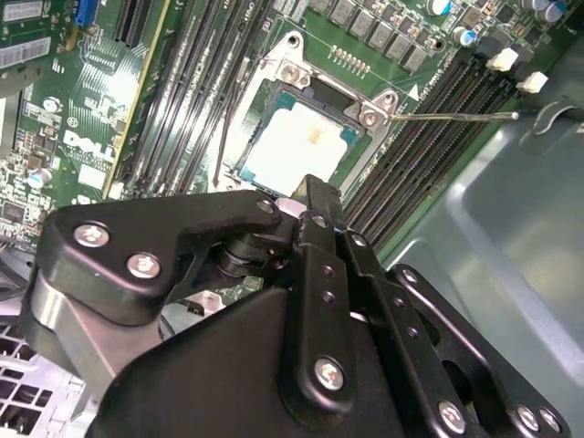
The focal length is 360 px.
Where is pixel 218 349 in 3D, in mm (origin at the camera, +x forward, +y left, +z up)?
(64, 13, -24)

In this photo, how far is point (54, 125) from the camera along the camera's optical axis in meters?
0.187

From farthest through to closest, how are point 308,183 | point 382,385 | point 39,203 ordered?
point 39,203
point 308,183
point 382,385

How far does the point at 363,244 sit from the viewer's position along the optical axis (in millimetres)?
127

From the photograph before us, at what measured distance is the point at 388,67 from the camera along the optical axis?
0.581ft

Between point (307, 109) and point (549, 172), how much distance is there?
11.6 centimetres

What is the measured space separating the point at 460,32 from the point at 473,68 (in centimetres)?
2.0

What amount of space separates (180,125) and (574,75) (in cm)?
19.3

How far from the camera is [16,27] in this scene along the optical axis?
0.118m

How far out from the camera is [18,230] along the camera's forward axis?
0.222 m

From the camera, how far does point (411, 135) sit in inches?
7.72

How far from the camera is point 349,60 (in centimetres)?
17.5

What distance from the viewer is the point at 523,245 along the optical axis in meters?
0.159

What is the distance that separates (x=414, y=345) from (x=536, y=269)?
102 millimetres

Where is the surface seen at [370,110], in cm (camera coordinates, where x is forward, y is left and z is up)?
(18.3, -4.0, 5.4)

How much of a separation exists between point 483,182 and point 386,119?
6.5cm

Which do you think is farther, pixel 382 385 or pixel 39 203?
pixel 39 203

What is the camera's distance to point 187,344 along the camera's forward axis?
0.063 meters

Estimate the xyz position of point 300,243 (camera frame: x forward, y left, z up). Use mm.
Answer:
(103, -3, -7)

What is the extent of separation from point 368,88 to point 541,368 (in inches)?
5.56

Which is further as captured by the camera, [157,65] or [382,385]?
[157,65]

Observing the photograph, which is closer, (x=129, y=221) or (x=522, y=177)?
(x=129, y=221)

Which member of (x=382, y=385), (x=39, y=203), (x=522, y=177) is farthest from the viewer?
(x=39, y=203)
